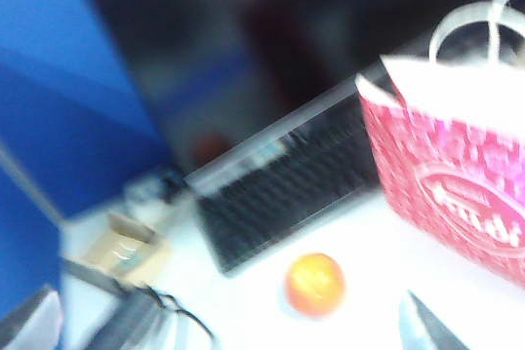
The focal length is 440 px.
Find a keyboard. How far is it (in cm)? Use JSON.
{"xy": [325, 165], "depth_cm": 68.0}
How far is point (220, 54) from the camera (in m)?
0.515
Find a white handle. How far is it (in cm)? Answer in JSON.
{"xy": [475, 13], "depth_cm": 70.2}
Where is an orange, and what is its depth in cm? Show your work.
Position in the image: (314, 279)
Edges: (286, 285), (344, 285)
Size in the image = 344 - 286 = 58 px
Actual size ≈ 7.0 cm
Distance = focal length × actual size / size in the image = 440 × 7.0 / 58 = 53.1 cm
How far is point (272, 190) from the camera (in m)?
0.673
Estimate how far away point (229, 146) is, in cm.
58.5
